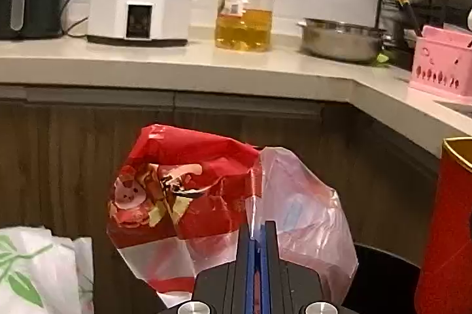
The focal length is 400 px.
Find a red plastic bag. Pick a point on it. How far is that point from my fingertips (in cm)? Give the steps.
Where the fingertips would meet: pixel (257, 242), depth ≈ 13.1 cm
Red plastic bag: pixel (187, 188), depth ≈ 14.0 cm
Forward = object depth - fingertip depth = 14.0 - 13.1 = 0.9 cm
Right of the fingertips ≈ -2.5 cm
Down from the fingertips ≈ -1.7 cm
Distance = √(forward² + right² + down²) = √(0.9² + (-2.5)² + (-1.7)²) = 3.2 cm
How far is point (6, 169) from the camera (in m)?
0.69
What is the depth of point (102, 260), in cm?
80.1
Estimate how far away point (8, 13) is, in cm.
82.5
